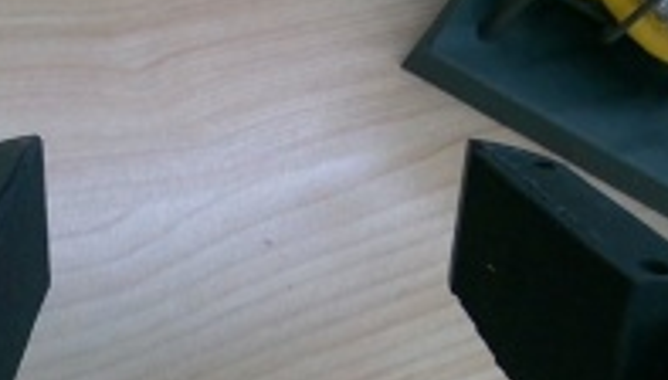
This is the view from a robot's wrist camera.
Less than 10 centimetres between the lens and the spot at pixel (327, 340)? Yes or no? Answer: no
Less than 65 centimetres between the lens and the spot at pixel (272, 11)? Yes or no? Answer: yes
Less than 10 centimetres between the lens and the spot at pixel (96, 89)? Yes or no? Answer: no
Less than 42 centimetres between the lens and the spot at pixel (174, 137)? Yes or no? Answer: yes
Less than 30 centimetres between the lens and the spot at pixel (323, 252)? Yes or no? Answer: yes
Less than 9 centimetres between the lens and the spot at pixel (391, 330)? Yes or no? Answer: no
